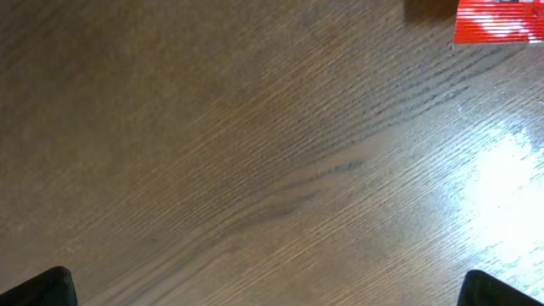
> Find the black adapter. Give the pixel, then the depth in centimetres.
I don't see any black adapter in this image.
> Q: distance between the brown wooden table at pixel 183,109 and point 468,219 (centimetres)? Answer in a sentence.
I get 19.6 centimetres.
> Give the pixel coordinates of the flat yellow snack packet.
There isn't a flat yellow snack packet in this view.
